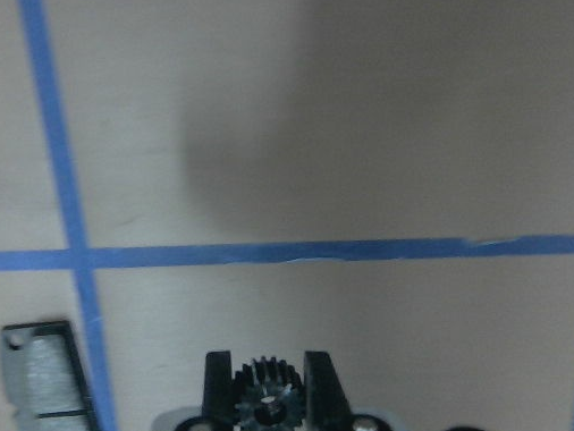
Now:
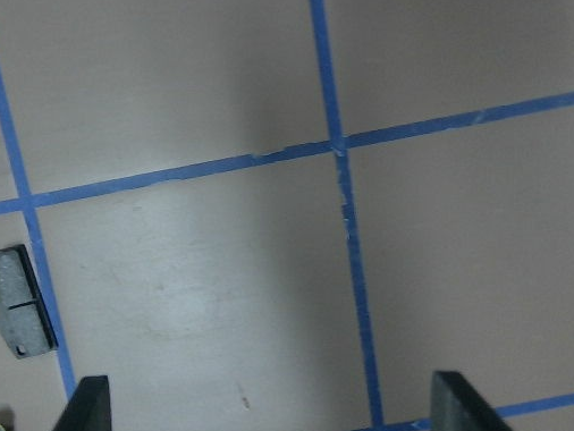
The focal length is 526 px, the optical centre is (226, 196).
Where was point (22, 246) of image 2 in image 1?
[67, 325]
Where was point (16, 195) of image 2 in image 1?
[63, 245]
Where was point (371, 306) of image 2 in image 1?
out of view
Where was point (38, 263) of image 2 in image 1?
[89, 350]
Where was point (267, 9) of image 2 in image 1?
[564, 1]
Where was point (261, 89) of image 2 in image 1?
[513, 136]
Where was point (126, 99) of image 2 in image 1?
[279, 118]
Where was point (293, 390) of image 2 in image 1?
out of view
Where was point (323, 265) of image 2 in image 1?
[526, 411]
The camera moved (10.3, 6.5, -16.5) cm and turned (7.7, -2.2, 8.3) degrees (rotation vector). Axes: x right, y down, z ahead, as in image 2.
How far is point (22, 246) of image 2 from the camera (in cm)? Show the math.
Same point in image 1: (67, 325)
Lens distortion: small
Without the rotation = (67, 325) rotated by (-7.7, 2.2, -8.3) degrees = (108, 422)
Shift in y = 422 - 246 = 176 px
Pixels from centre = 422 - 196 = 226 px
Depth = (focal length * move down - pixels from centre * move ahead) / shift = (526 * 6.5 - 226 * (-16.5)) / 176 = (3419 - (-3729)) / 176 = 7148 / 176 = 40.6 cm
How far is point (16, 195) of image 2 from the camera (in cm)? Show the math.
Same point in image 1: (63, 245)
Lens distortion: small
Without the rotation = (63, 245) rotated by (-7.7, 2.2, -8.3) degrees = (95, 339)
Shift in y = 339 - 195 = 144 px
Pixels from centre = 339 - 196 = 143 px
Depth = (focal length * move down - pixels from centre * move ahead) / shift = (526 * 6.5 - 143 * (-16.5)) / 144 = (3419 - (-2359.5)) / 144 = 5778.5 / 144 = 40.1 cm
